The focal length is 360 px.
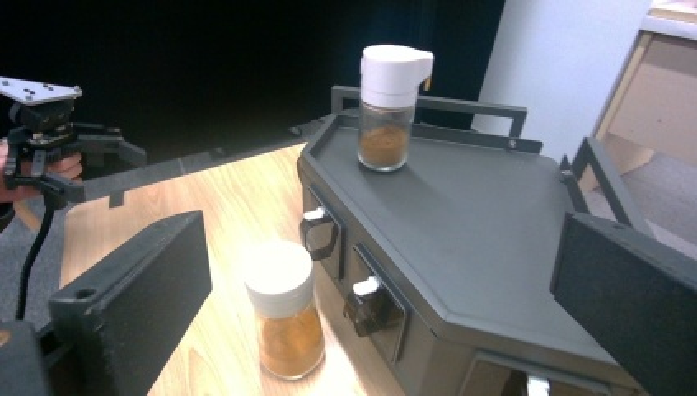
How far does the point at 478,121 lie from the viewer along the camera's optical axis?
216.5 centimetres

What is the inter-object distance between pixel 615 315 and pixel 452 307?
0.770 feet

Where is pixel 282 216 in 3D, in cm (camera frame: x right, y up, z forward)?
(-11.4, -3.3, 61.9)

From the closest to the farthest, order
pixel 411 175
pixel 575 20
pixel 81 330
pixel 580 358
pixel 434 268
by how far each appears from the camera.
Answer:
pixel 81 330, pixel 580 358, pixel 434 268, pixel 411 175, pixel 575 20

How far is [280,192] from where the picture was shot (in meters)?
0.684

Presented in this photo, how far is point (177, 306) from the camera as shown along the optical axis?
78mm

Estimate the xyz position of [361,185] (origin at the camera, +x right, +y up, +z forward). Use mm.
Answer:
(16, 15, 441)

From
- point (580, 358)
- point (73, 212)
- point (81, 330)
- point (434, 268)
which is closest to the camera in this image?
point (81, 330)

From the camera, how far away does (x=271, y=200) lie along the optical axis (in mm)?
660

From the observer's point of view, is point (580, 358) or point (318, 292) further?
point (318, 292)

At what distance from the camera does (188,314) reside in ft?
0.274

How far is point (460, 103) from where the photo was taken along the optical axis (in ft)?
1.887

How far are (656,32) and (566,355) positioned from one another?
60.97 inches

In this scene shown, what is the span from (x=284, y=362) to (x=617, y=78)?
5.525ft

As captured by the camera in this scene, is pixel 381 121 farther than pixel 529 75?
No

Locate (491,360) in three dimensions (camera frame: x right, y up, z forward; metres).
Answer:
(0.104, -0.118, 0.260)

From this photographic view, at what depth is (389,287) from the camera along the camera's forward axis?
0.322 meters

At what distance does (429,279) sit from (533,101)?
1.795m

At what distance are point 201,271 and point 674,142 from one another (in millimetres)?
1770

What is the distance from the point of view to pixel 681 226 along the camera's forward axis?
1.574 meters

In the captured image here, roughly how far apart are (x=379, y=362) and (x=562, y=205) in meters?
0.280

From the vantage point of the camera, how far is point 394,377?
376mm

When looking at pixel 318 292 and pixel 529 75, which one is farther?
pixel 529 75
